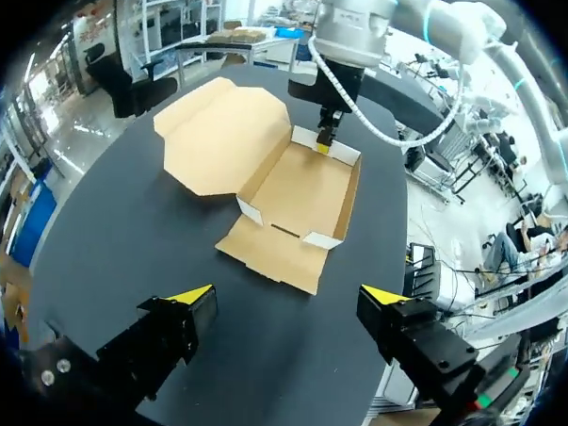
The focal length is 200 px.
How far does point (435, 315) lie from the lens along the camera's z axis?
0.06m

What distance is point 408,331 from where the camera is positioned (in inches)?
2.24

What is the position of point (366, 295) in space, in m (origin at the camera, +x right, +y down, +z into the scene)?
(0.047, 0.046, 0.098)

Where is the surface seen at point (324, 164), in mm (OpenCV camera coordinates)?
(79, -96, 377)

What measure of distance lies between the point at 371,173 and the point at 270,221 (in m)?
0.25

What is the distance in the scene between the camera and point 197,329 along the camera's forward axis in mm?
80

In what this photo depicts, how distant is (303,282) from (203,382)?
19.1 cm

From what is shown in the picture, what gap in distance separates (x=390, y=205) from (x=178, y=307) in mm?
383

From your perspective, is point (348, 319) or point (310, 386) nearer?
point (310, 386)

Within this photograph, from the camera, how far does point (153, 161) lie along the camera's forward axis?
1.069 feet

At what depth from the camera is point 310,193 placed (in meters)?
0.33

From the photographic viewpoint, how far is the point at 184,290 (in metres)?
0.22

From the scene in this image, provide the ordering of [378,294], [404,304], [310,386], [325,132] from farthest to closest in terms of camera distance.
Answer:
[325,132] → [310,386] → [378,294] → [404,304]

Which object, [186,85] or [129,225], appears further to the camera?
[186,85]

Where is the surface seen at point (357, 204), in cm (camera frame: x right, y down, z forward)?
(13.1, -1.5, 33.7)

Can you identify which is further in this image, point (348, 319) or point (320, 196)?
point (320, 196)

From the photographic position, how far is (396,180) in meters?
0.40

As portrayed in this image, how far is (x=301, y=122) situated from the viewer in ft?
1.47

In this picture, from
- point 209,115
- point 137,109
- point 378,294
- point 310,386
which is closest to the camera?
point 378,294

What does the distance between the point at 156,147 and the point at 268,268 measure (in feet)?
1.14

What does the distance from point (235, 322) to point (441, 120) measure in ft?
4.60

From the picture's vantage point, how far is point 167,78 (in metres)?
1.18

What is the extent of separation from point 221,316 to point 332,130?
1.095 ft
